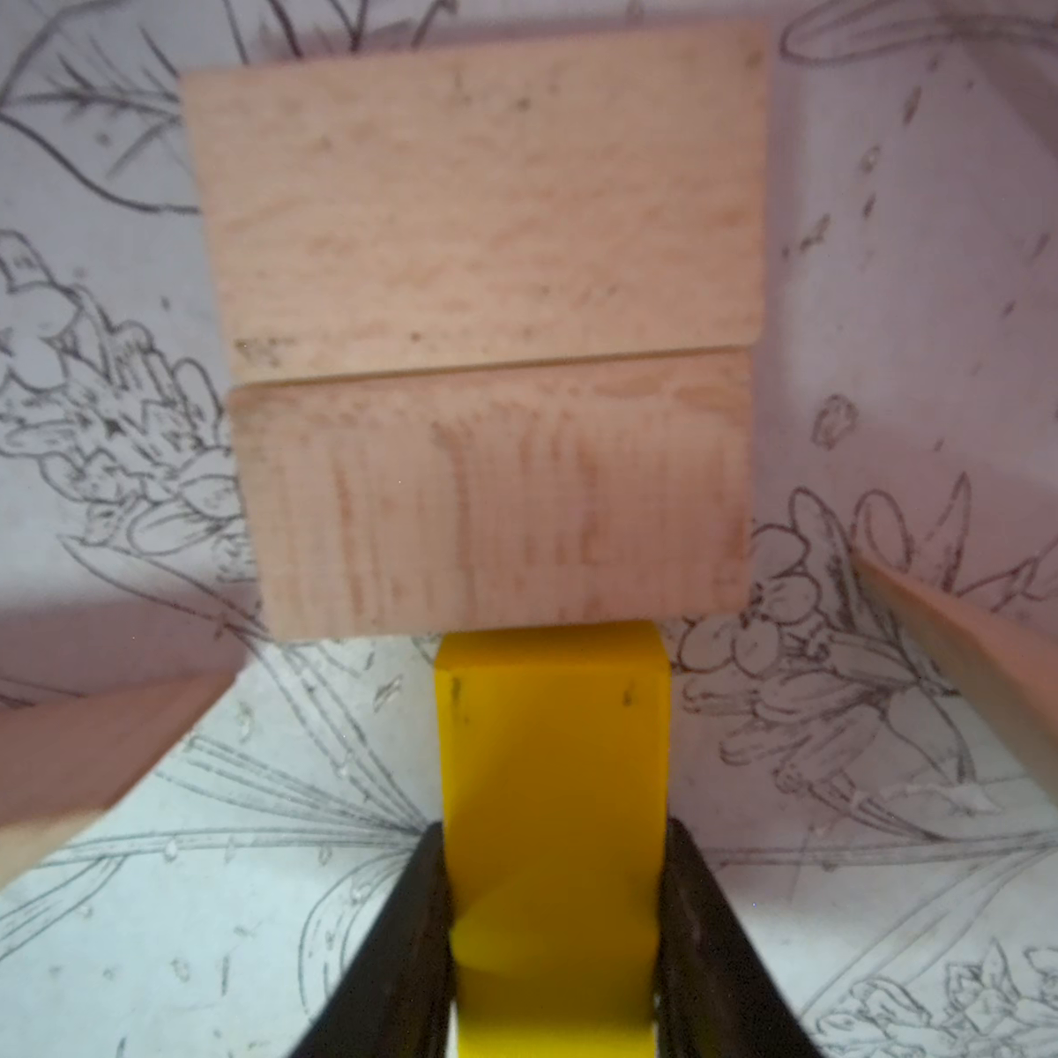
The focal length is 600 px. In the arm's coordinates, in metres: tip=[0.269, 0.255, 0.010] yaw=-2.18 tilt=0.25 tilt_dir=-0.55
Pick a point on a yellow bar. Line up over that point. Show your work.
Yellow bar: at (551, 732)
Where the gripper would land: (557, 857)
Error right in the picture ~ -0.001 m
Error up in the picture ~ 0.028 m
Picture right, in the arm's axes = (cos(yaw), sin(yaw)) = (cos(-2.18), sin(-2.18)) = (-0.572, -0.820)
Picture up, in the arm's axes = (-sin(yaw), cos(yaw)) = (0.820, -0.572)
Move = error right * picture right + error up * picture up = -0.001 * (-0.572, -0.820) + 0.028 * (0.820, -0.572) = (0.024, -0.015) m
New position = tip + move = (0.269, 0.255) + (0.024, -0.015) = (0.293, 0.240) m
Length of the move = sqrt(0.024**2 + (-0.015)**2) = 0.028 m
Lined up already (within 0.02 m)? 0.028 >= 0.02, so no
